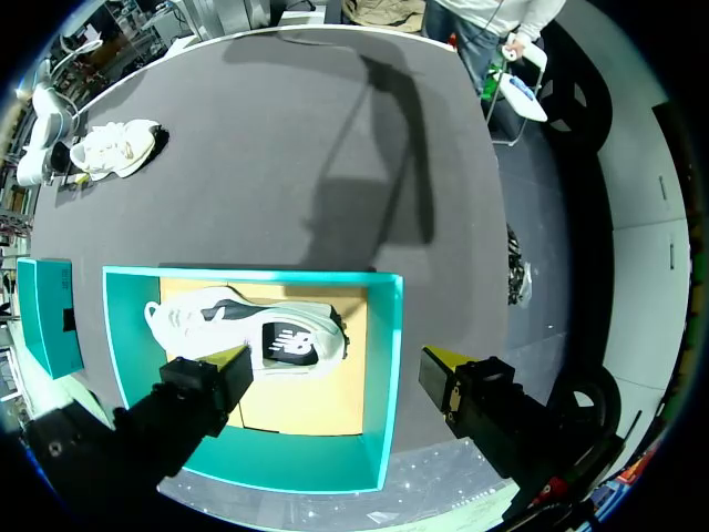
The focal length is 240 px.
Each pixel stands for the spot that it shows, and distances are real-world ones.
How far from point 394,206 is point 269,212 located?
0.20m

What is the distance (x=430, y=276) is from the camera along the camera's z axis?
361 millimetres

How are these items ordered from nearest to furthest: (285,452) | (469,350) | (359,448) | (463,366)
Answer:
(463,366) < (285,452) < (359,448) < (469,350)

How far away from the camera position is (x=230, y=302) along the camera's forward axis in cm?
28.8

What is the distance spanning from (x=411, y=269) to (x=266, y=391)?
12.00 inches

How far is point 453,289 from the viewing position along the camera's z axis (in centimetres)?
36.4

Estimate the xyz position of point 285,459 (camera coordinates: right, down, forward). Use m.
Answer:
(-0.093, 0.294, 0.256)

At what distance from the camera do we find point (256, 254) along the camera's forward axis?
336 millimetres

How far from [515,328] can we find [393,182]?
58.68 inches

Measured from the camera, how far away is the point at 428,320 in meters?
0.36

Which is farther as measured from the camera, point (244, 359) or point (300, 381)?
point (300, 381)

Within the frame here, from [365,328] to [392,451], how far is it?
0.888 feet

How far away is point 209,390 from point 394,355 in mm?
182

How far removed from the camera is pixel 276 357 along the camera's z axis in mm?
281

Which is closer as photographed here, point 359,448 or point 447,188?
point 359,448

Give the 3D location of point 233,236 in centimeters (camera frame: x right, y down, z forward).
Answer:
(-17.7, -4.5, 33.3)

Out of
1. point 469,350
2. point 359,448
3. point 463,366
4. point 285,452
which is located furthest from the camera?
point 469,350

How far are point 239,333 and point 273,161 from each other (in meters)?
0.27

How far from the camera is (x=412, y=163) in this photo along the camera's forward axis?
1.197ft

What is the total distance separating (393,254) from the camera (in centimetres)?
35.6

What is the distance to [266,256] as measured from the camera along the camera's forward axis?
338 millimetres

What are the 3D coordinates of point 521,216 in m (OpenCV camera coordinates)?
(1.214, -0.339, 1.278)
